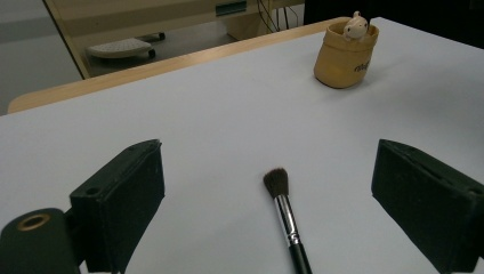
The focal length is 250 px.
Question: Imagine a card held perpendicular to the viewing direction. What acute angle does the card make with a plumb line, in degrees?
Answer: 42°.

